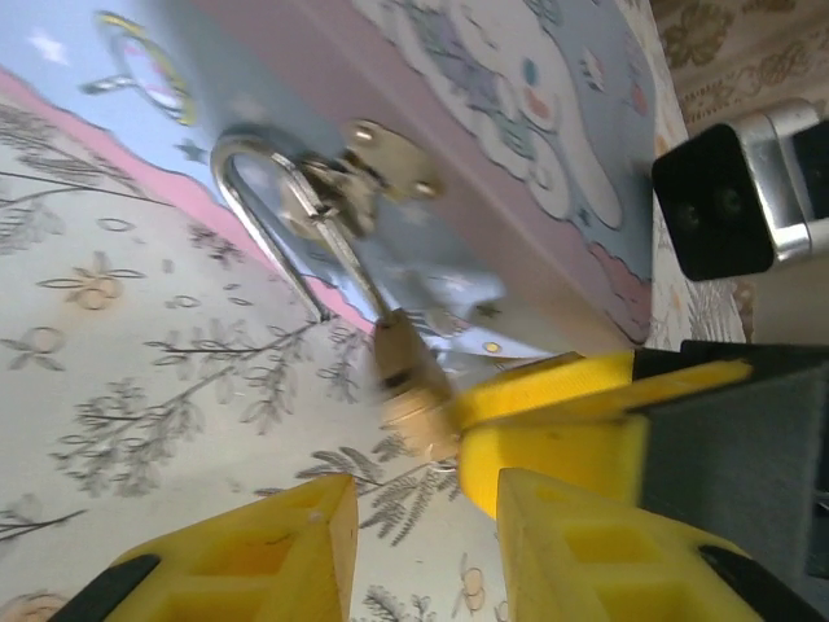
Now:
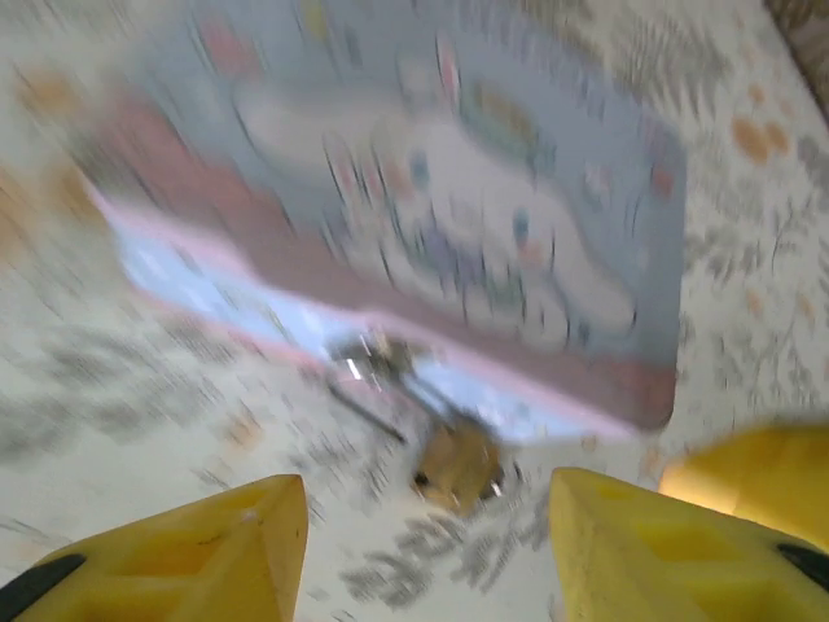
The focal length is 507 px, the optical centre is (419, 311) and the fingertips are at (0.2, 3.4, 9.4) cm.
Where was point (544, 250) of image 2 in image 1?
[549, 114]
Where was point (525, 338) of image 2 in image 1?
[533, 192]
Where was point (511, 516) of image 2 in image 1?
[428, 459]
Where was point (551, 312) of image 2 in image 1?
[555, 178]
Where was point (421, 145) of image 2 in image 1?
out of view
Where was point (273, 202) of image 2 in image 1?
out of view
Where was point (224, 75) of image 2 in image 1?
out of view
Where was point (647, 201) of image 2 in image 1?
[629, 114]
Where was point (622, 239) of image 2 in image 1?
[611, 140]
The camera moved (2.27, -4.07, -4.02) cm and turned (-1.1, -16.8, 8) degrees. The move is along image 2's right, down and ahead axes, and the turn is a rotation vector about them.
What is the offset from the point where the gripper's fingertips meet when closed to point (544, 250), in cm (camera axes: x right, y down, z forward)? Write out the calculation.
Match in image 1: (549, 114)
Lens distortion: small
Without the rotation = (549, 114) rotated by (1.1, 16.8, -8) degrees = (692, 48)
Shift in y = 48 − 250 = -202 px
Pixels from centre = 48 − 311 = -263 px
Depth = (focal length × move down − pixels from centre × move ahead) ÷ shift = (507 × (-4.07) − (-263) × (-4.02)) ÷ (-202) = (-2063.49 − 1057.26) ÷ (-202) = -3120.75 ÷ (-202) = 15.4 cm
Right of the camera = (x − centre x) × depth ÷ focal length = (544 − 419) × 15.4 ÷ 507 = 3.8 cm
Down from the camera = (y − centre y) × depth ÷ focal length = (250 − 311) × 15.4 ÷ 507 = -1.9 cm
From the fingertips = (right, down, depth) − fingertips = (3.8, -1.9, 15.4) − (0.2, 3.4, 9.4) = (3.6, -5.3, 6.0) cm
Between the fingers? no
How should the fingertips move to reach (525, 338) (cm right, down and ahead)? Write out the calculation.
Match in image 1: (533, 192)
Lens distortion: small
Without the rotation = (533, 192) rotated by (1.1, 16.8, -8) degrees = (684, 140)
Shift in y = 140 − 338 = -198 px
Pixels from centre = 140 − 311 = -171 px
Depth = (focal length × move down − pixels from centre × move ahead) ÷ shift = (507 × (-4.07) − (-171) × (-4.02)) ÷ (-198) = (-2063.49 − 687.42) ÷ (-198) = -2750.91 ÷ (-198) = 13.9 cm
Right of the camera = (x − centre x) × depth ÷ focal length = (525 − 419) × 13.9 ÷ 507 = 2.9 cm
Down from the camera = (y − centre y) × depth ÷ focal length = (338 − 311) × 13.9 ÷ 507 = 0.7 cm
From the fingertips = (right, down, depth) − fingertips = (2.9, 0.7, 13.9) − (0.2, 3.4, 9.4) = (2.7, -2.7, 4.5) cm
Between the fingers? no
